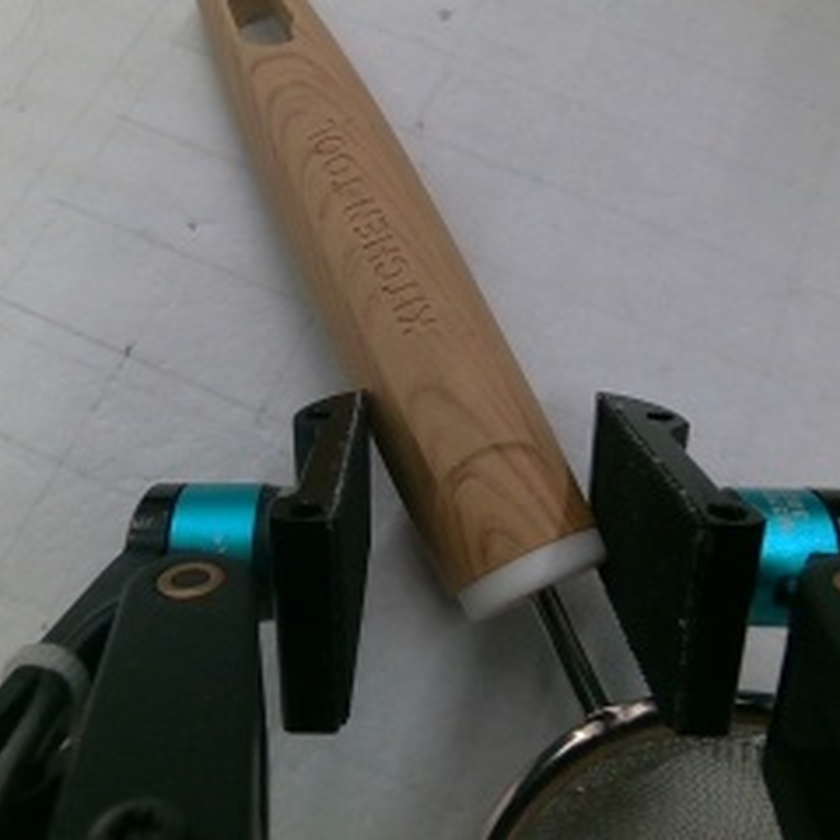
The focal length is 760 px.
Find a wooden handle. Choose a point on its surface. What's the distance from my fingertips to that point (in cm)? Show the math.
Where the fingertips would meet: pixel (474, 470), depth ~ 11.4 cm
Wooden handle: pixel (463, 432), depth ~ 9.9 cm
Ahead = object depth - fingertip depth = 9.9 - 11.4 = -1.5 cm
Right of the fingertips ~ -0.3 cm
Down from the fingertips ~ -0.6 cm
Distance = sqrt(ahead**2 + right**2 + down**2) = sqrt((-1.5)**2 + (-0.3)**2 + (-0.6)**2) = 1.6 cm
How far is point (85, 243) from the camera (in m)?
0.127
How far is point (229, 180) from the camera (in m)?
0.132
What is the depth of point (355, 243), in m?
0.111
